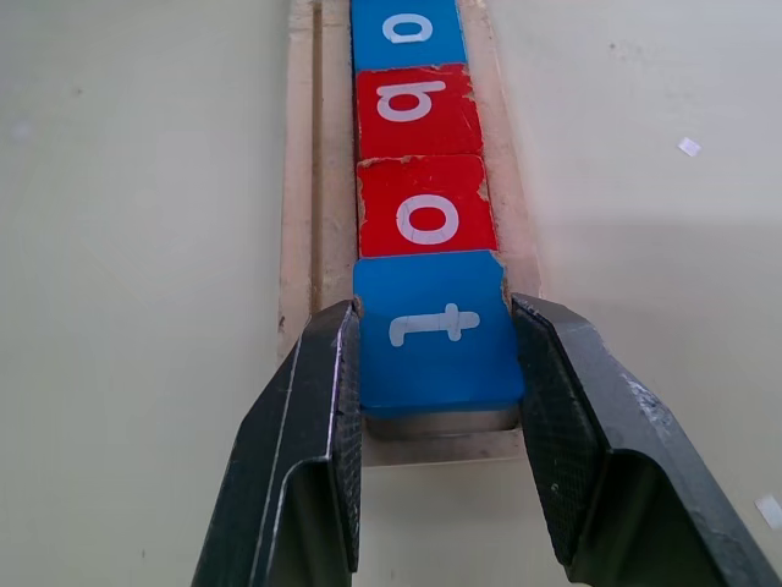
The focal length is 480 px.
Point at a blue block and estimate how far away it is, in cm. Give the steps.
Pixel: (441, 363)
Opposite edges: (361, 339), (512, 328)
Span in the image = sqrt((512 - 361)^2 + (339 - 328)^2) = 151 px
Actual span: about 2.9 cm
Depth = focal length * actual span / span in the image = 480 * 2.9 / 151 = 9.2 cm
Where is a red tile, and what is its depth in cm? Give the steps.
Pixel: (422, 204)
Opposite edges: (359, 208), (487, 201)
Span in the image = sqrt((487 - 359)^2 + (208 - 201)^2) = 128 px
Actual span: about 2.9 cm
Depth = focal length * actual span / span in the image = 480 * 2.9 / 128 = 10.9 cm
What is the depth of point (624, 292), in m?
0.114
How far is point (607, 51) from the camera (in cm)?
14.6
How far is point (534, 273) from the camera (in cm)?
11.2
